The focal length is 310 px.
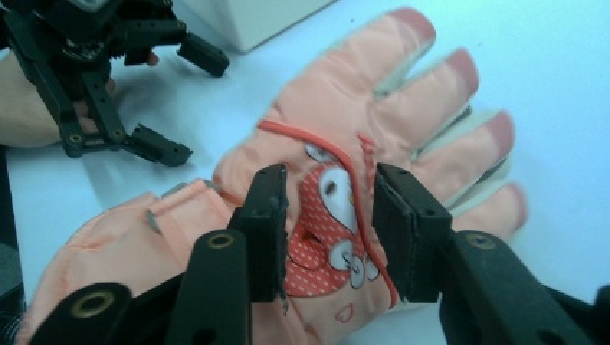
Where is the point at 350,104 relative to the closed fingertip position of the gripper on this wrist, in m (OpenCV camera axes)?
(0.013, -0.039, 0.036)

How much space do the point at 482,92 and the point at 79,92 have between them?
27.4cm

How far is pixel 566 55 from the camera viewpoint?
0.236 m

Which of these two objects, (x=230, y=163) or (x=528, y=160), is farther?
(x=528, y=160)

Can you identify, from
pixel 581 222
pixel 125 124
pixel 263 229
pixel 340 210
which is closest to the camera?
pixel 263 229

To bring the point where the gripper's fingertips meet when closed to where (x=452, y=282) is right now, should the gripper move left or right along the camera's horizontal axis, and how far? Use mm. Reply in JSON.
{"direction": "right", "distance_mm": 24}

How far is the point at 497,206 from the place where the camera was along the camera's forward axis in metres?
0.161

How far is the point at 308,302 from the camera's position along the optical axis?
103mm

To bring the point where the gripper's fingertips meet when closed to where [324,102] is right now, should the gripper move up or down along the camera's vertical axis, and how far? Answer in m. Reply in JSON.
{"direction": "up", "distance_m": 0.038}

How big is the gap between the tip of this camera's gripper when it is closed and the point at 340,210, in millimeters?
10

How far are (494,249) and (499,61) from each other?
0.232 meters

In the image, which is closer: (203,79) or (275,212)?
(275,212)

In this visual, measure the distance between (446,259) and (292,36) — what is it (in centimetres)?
27.0

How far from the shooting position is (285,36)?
29.4cm

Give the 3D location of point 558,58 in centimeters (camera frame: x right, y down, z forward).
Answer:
(19.3, -8.7, 23.6)

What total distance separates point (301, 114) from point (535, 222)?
15.0cm

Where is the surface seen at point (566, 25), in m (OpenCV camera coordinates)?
(0.212, -0.119, 0.252)

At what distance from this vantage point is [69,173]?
0.801 ft

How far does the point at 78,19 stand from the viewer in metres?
0.181

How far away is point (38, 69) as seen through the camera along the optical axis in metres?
0.179

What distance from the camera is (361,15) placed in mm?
295

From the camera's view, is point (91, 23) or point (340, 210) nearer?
point (340, 210)

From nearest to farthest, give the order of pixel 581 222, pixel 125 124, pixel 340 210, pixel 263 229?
pixel 263 229 → pixel 340 210 → pixel 581 222 → pixel 125 124

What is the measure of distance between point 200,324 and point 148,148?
184 millimetres

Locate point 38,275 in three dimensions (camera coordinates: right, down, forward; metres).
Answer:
(-0.175, 0.068, 0.204)

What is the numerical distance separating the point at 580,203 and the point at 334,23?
23.5cm

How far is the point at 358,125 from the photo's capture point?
144 mm
